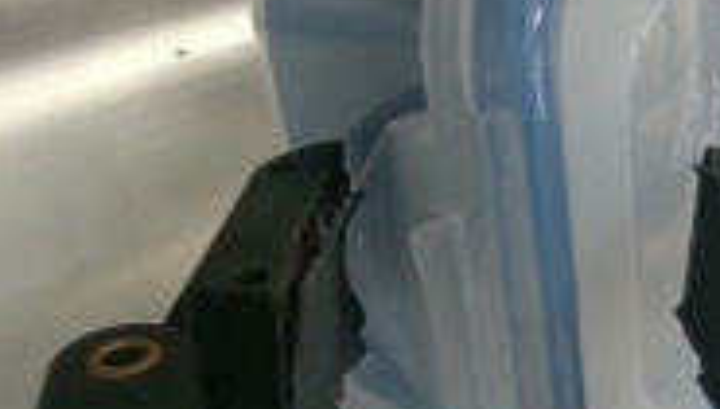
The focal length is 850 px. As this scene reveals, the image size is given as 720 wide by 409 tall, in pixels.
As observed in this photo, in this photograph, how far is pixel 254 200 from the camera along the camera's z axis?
0.09 m

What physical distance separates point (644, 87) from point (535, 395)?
38 mm

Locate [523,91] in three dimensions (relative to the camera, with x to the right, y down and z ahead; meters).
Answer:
(0.016, -0.011, 0.079)

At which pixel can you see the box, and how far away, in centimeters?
[632, 111], 9.4 centimeters

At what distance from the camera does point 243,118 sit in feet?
0.68

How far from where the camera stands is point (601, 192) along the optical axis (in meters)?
0.09

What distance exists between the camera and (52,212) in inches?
7.02

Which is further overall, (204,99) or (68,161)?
(204,99)

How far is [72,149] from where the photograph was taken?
18.7 centimetres

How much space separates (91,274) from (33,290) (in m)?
0.01

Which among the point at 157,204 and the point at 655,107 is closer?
the point at 655,107

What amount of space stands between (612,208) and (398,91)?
28mm

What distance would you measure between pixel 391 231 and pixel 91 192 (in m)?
0.10

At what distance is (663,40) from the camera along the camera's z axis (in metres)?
0.10

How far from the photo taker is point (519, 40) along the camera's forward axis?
0.08 meters

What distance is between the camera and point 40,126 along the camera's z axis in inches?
7.39

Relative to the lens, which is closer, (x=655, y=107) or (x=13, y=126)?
(x=655, y=107)

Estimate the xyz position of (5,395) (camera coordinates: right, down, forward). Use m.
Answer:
(-0.062, 0.034, 0.157)
